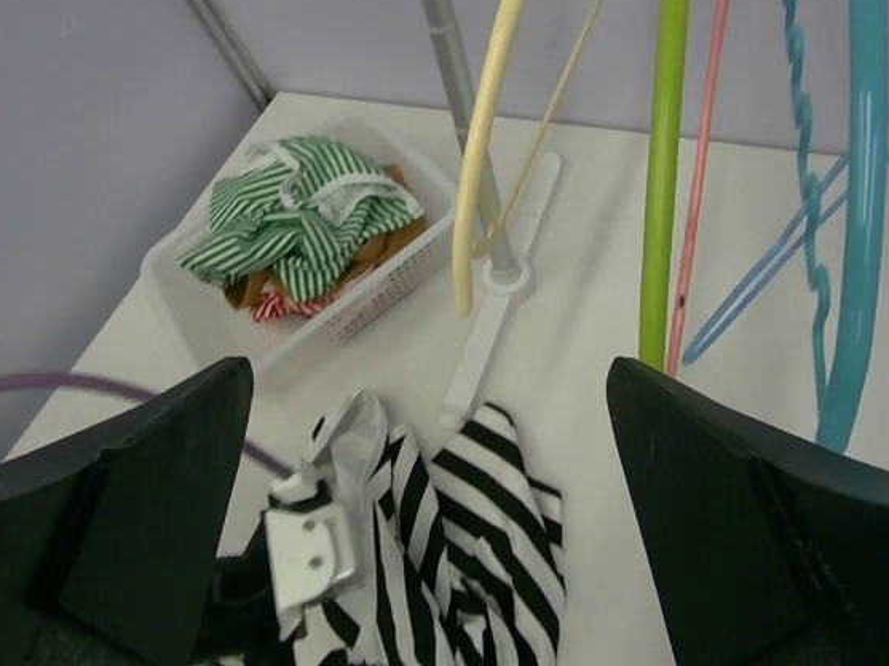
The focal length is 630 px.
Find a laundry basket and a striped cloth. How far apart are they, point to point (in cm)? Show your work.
Laundry basket: at (289, 345), depth ≈ 63.6 cm
Striped cloth: at (310, 198), depth ≈ 70.8 cm
Difference in the image plane ≈ 16.0 cm
Depth difference = 70.8 - 63.6 = 7.2 cm
Distance = sqrt(difference in the image plane^2 + depth difference^2) = sqrt(16.0^2 + 7.2^2) = 17.5 cm
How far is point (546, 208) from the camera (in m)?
0.760
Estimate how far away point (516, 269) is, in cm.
69.7
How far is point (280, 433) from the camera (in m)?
0.702
